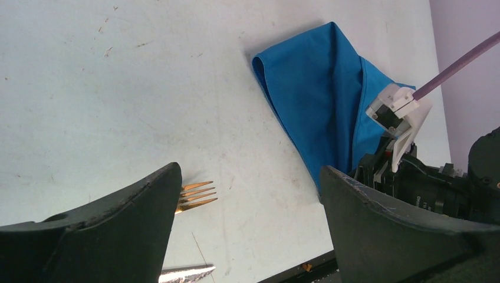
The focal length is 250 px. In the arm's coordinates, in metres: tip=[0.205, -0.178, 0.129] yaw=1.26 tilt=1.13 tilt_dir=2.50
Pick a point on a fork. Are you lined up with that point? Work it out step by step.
Fork: at (190, 194)
Going straight down, the gripper lands at: (178, 175)
Offset right in the image ≈ 0.011 m
Offset up in the image ≈ -0.018 m
Image right, in the arm's axes = (cos(yaw), sin(yaw)) = (cos(1.26), sin(1.26)) = (0.306, 0.952)
Image up, in the arm's axes = (-sin(yaw), cos(yaw)) = (-0.952, 0.306)
Move = offset right × image right + offset up × image up = 0.011 × (0.306, 0.952) + (-0.018) × (-0.952, 0.306) = (0.021, 0.005) m
New position = tip + move = (0.205, -0.178) + (0.021, 0.005) = (0.226, -0.173) m
Distance to move = √(0.021² + 0.005²) = 0.022 m
Lined up (within 0.02 m)? 0.022 ≥ 0.02, so no
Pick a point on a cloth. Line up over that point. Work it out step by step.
Cloth: at (322, 84)
Going straight down, the gripper lands at: (178, 175)
Offset right in the image ≈ 0.207 m
Offset up in the image ≈ 0.136 m
Image right, in the arm's axes = (cos(yaw), sin(yaw)) = (cos(1.26), sin(1.26)) = (0.306, 0.952)
Image up, in the arm's axes = (-sin(yaw), cos(yaw)) = (-0.952, 0.306)
Move = offset right × image right + offset up × image up = 0.207 × (0.306, 0.952) + 0.136 × (-0.952, 0.306) = (-0.066, 0.239) m
New position = tip + move = (0.205, -0.178) + (-0.066, 0.239) = (0.139, 0.061) m
Distance to move = √((-0.066)² + 0.239²) = 0.248 m
Already lined up (within 0.02 m)? 0.248 ≥ 0.02, so no
